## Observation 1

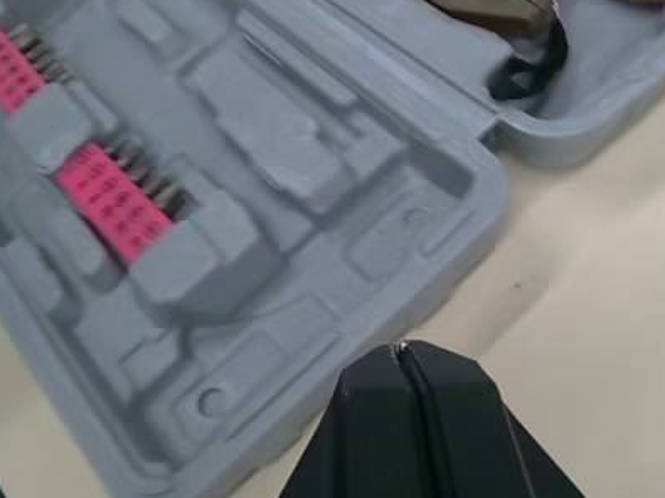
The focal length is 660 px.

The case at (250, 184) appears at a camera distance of nineteen centimetres.
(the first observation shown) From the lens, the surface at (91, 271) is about nineteen centimetres away.
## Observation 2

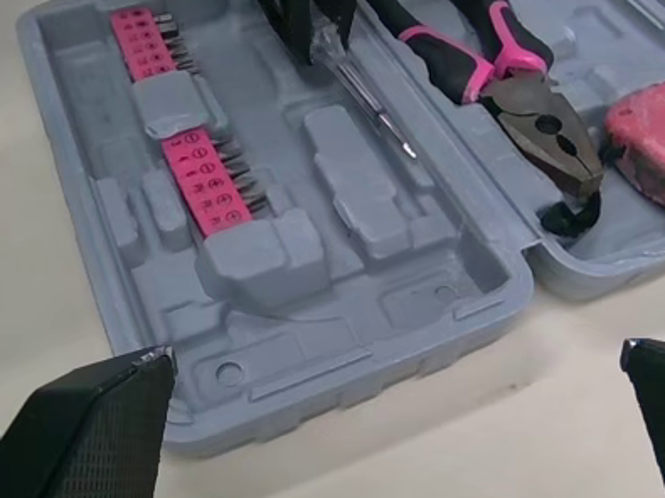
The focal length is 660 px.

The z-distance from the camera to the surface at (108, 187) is twenty-two centimetres.
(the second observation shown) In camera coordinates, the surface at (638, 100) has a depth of twenty-four centimetres.
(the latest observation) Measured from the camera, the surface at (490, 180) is twenty-three centimetres away.
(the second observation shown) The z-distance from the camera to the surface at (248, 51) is twenty-eight centimetres.
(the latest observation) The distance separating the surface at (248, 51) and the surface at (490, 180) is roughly twelve centimetres.
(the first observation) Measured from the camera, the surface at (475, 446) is seven centimetres away.
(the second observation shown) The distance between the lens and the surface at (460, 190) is twenty-two centimetres.
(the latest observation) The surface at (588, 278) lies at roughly twenty centimetres from the camera.
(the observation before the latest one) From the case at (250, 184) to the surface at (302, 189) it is two centimetres.
